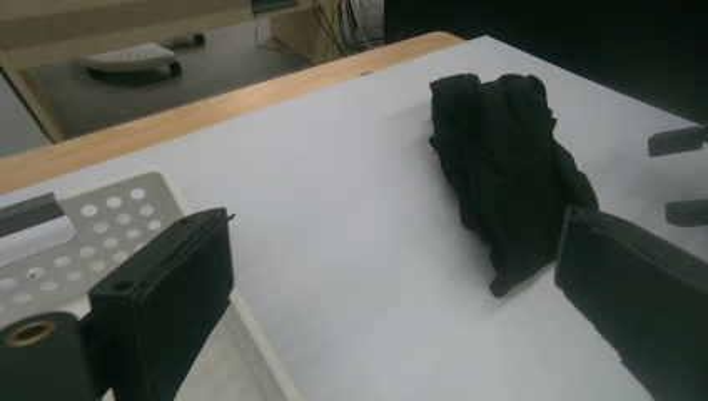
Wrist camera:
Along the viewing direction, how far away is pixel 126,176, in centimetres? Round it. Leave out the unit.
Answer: 24
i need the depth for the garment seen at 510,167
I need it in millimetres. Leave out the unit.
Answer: 266
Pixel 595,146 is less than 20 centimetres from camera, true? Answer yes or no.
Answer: No
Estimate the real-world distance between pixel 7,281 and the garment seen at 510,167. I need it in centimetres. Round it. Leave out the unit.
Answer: 34
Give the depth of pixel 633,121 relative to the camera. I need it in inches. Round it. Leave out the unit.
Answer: 19
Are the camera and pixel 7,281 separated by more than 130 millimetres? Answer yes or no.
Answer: Yes
